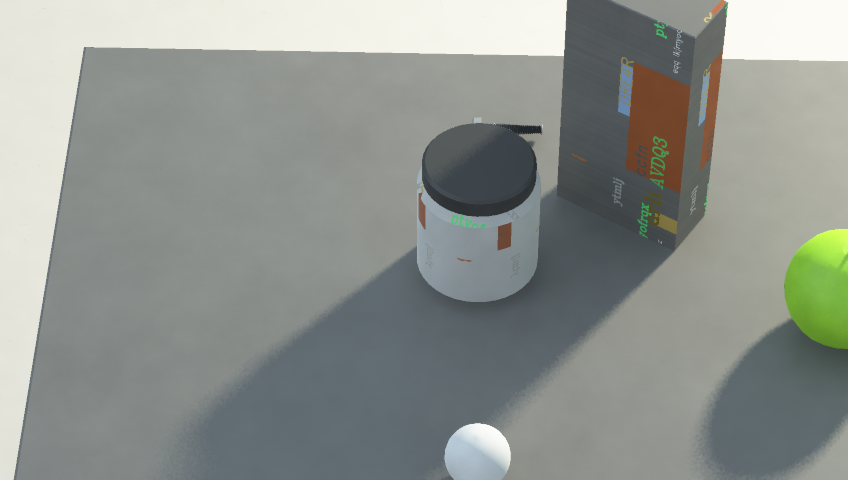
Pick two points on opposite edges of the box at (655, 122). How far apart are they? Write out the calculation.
Physical span ≈ 10.0 cm
Edge pixels: (561, 118), (714, 126)
Apparent span = √((714 - 561)² + (126 - 118)²) = 153 px
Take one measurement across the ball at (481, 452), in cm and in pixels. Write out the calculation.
Physical span ≈ 3.8 cm
Edge pixels: (445, 452), (509, 452)
Apparent span = 509 - 445 = 64 px
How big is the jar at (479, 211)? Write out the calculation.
Physical span ≈ 11.4 cm
Edge pixels: (479, 123), (479, 301)
Apparent span = 301 - 123 = 178 px
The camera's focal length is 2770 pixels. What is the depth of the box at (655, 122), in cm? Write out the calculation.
Distance from the camera = focal length × physical span / apparent span = 2770 × 10.0 / 153 = 181.0 cm
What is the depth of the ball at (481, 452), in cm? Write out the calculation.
Distance from the camera = focal length × physical span / apparent span = 2770 × 3.8 / 64 = 164.5 cm
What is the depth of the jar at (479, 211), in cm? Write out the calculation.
Distance from the camera = focal length × physical span / apparent span = 2770 × 11.4 / 178 = 177.4 cm
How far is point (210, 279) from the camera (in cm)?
179.6
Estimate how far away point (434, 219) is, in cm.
173.6
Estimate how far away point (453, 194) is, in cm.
171.7
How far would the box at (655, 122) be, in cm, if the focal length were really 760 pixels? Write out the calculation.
Distance from the camera = focal length × physical span / apparent span = 760 × 10.0 / 153 = 49.7 cm
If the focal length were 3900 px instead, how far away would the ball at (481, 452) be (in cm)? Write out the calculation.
Distance from the camera = focal length × physical span / apparent span = 3900 × 3.8 / 64 = 231.6 cm
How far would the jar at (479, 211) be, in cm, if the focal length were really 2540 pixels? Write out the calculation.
Distance from the camera = focal length × physical span / apparent span = 2540 × 11.4 / 178 = 162.7 cm
